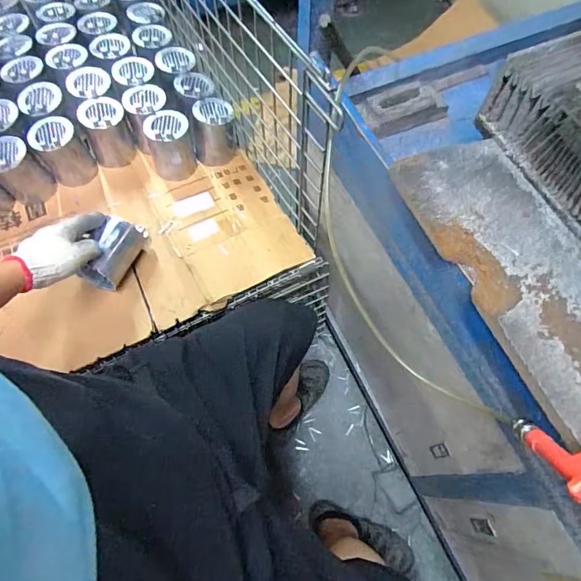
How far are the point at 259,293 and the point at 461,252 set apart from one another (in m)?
0.454

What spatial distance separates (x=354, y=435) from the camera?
1189 millimetres

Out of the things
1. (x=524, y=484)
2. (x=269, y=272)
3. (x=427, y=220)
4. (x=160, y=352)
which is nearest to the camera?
(x=427, y=220)

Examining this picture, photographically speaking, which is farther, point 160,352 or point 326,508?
point 326,508

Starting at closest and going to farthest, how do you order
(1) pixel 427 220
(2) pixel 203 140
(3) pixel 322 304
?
(1) pixel 427 220, (2) pixel 203 140, (3) pixel 322 304

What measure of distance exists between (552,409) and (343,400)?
0.865 metres

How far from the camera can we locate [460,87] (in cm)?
80.8

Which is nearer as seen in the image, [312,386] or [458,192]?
[458,192]

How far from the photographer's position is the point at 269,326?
719 mm

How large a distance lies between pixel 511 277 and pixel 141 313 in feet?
2.021

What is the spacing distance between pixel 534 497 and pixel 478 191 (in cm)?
39.6

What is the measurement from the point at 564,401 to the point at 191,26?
1.016 metres

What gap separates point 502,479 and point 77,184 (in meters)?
0.964

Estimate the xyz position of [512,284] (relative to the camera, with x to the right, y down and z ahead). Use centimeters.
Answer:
(24.8, -0.7, 45.9)

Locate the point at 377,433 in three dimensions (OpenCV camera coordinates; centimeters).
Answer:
(24.9, 41.2, 118.0)

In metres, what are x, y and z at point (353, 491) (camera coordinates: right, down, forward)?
(0.170, 0.541, 1.109)

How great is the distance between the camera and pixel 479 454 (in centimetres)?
63.0

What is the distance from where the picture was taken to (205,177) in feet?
3.016

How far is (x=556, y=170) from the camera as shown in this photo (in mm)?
513

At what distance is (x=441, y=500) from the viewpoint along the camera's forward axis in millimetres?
868

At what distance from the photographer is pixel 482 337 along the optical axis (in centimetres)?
49.4

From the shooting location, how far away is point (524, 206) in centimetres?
52.2

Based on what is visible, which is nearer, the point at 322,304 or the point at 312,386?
the point at 322,304
